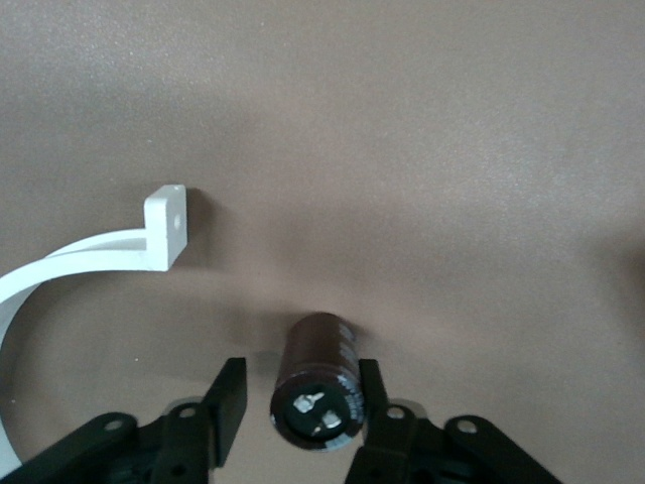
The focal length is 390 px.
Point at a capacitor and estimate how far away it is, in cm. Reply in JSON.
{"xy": [316, 380], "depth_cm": 11.7}
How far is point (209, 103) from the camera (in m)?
0.138
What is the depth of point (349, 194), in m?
0.146
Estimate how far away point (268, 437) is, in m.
0.169
